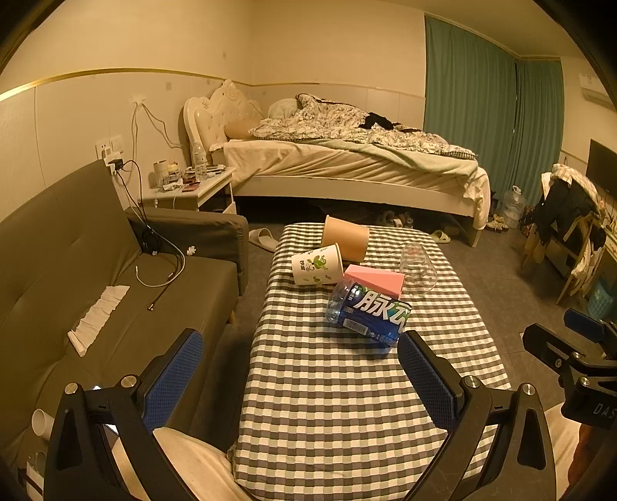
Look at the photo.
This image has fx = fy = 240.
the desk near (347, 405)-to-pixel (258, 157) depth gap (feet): 4
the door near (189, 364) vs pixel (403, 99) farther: not in frame
